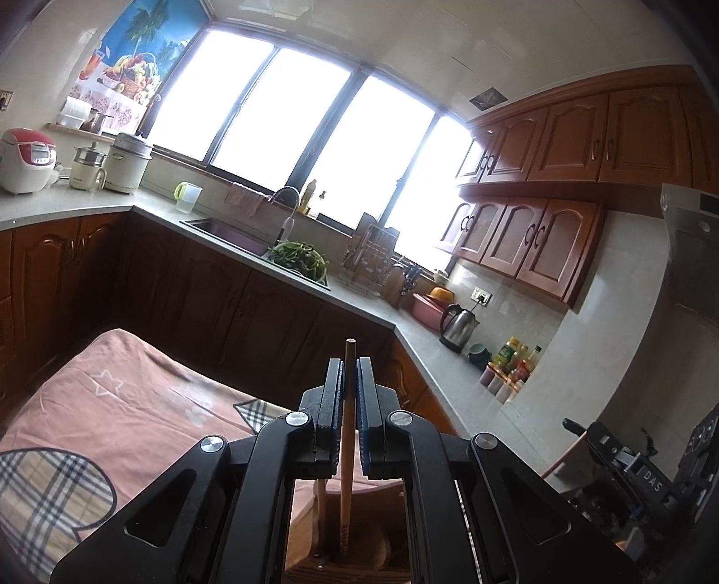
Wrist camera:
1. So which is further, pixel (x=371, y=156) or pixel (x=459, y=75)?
Pixel (x=371, y=156).
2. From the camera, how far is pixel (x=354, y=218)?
About 187 cm.
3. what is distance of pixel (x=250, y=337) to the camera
About 124 cm.
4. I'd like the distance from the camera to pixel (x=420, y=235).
About 196 cm.
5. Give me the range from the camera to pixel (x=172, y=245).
About 106 cm.
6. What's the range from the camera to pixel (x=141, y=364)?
About 37 cm.
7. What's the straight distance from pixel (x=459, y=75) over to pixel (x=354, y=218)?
About 123 cm.
